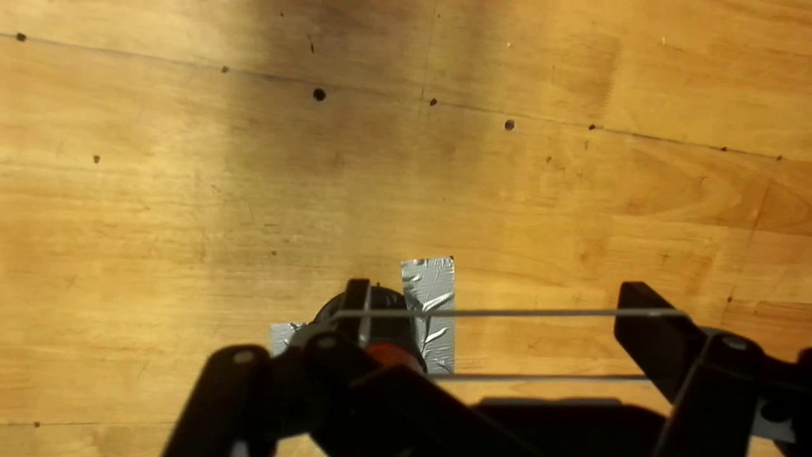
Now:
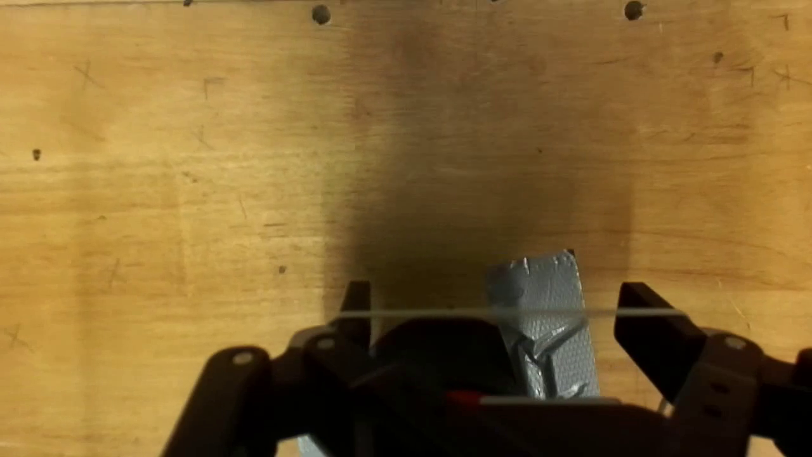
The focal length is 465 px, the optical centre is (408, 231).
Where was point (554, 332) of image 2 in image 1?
[436, 301]
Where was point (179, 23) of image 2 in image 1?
[216, 83]
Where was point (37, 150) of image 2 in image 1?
[96, 156]
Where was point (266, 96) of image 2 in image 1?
[275, 142]
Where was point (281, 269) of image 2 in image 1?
[274, 252]
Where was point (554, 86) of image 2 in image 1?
[458, 162]
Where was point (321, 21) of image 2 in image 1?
[319, 99]
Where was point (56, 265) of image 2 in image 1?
[108, 237]
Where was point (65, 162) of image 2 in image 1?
[119, 167]
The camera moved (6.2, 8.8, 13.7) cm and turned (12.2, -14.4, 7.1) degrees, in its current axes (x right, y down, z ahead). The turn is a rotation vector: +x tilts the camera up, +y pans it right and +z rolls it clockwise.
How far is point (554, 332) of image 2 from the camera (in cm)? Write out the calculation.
In image 1: (436, 301)
Lens distortion: small
With the camera's turn undone = (436, 301) rotated by (-12.2, 14.4, -7.1) degrees = (579, 402)
Shift in y = 402 - 332 = 70 px
Pixels from centre = 402 - 231 = 171 px
Depth = (focal length * move down - pixels from centre * move ahead) / shift = (465 * 8.8 - 171 * 13.7) / 70 = (4092 - 2342.7) / 70 = 1749.3 / 70 = 25.0 cm
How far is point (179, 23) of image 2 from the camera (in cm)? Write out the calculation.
In image 1: (216, 83)
Lens distortion: small
With the camera's turn undone = (216, 83) rotated by (-12.2, 14.4, -7.1) degrees = (338, 208)
Shift in y = 208 - 23 = 185 px
Pixels from centre = 208 - 231 = -23 px
Depth = (focal length * move down - pixels from centre * move ahead) / shift = (465 * 8.8 - (-23) * 13.7) / 185 = (4092 - (-315.1)) / 185 = 4407.1 / 185 = 23.8 cm
